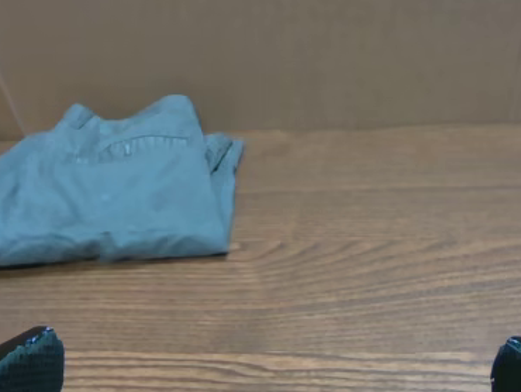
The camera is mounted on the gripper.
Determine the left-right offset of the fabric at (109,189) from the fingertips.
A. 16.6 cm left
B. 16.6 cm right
A
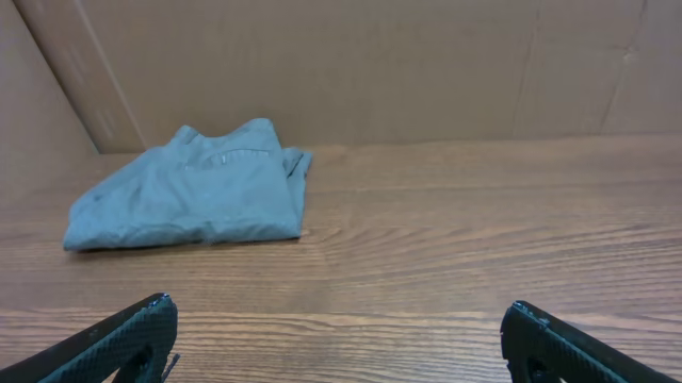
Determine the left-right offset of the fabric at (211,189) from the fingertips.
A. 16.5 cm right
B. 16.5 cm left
B
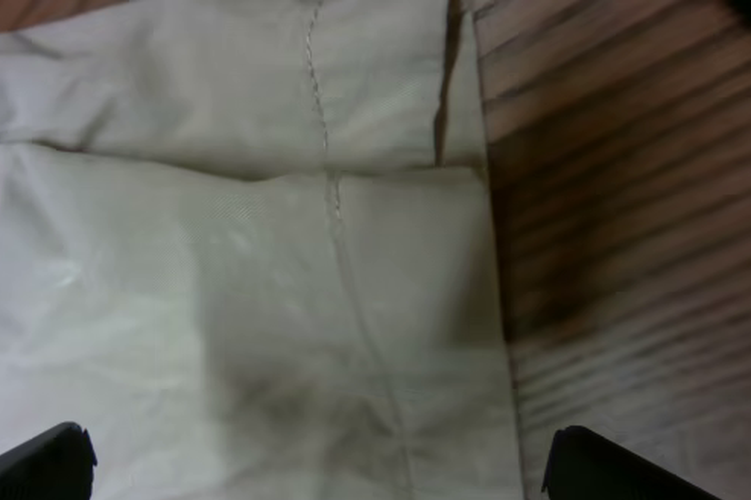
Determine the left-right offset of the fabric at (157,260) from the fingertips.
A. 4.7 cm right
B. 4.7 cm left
B
